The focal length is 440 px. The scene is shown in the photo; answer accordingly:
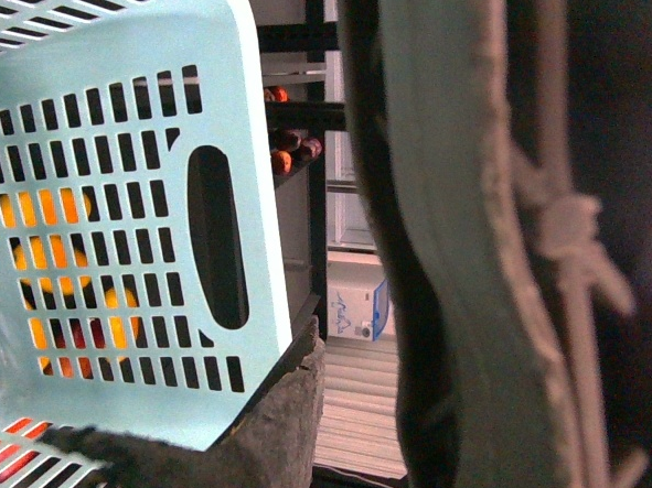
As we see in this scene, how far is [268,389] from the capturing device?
0.078 m

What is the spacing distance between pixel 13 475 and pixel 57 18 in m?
0.252

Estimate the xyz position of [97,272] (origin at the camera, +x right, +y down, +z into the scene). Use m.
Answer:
(-0.149, 0.019, 0.288)

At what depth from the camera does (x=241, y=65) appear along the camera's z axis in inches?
9.11

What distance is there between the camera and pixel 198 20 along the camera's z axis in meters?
0.229

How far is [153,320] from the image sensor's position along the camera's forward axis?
29.3cm

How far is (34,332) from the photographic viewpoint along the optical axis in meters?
0.301

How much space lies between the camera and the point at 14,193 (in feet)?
0.912

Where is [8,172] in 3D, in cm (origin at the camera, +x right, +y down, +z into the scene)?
(-19.8, -4.5, 27.6)

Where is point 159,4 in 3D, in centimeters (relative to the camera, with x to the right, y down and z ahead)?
(-8.4, -12.1, 22.2)

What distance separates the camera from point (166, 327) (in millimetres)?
290

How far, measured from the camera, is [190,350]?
29.0 cm

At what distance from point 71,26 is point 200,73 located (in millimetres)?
70

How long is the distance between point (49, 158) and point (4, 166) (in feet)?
0.102

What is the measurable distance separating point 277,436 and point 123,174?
0.790 ft

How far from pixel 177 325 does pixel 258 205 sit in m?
0.102

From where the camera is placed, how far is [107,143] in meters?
0.266

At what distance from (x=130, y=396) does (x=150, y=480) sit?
269 millimetres
